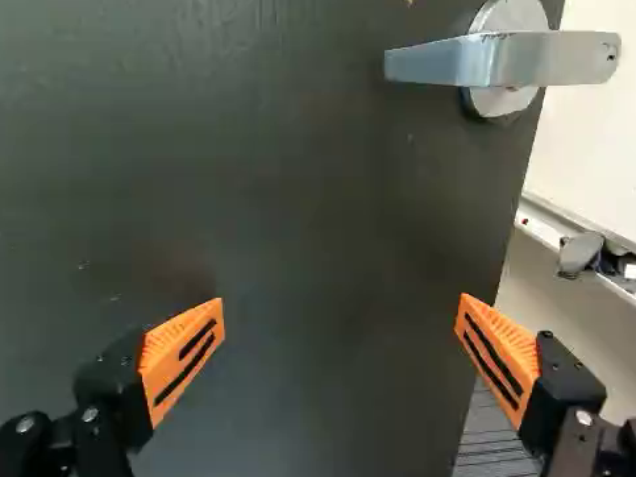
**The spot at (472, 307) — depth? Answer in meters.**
0.162 metres

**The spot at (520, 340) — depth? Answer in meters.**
0.133 metres

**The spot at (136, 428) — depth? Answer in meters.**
0.119 metres

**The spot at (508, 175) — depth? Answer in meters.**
0.259 metres

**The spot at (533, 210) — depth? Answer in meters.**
0.790 metres

